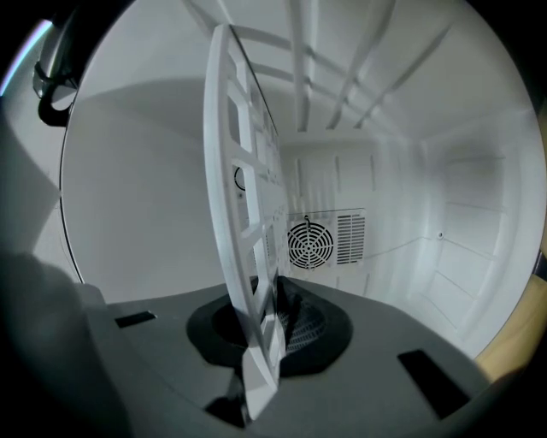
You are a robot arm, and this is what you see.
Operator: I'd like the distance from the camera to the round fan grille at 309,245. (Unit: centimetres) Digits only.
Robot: 20.5
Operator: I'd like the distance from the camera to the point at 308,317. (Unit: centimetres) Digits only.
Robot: 6.4
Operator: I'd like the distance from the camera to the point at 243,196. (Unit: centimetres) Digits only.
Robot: 21.1
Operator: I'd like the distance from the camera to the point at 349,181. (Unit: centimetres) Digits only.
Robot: 18.4
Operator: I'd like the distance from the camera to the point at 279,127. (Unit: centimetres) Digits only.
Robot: 14.9
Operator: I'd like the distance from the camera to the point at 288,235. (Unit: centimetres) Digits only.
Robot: 20.5
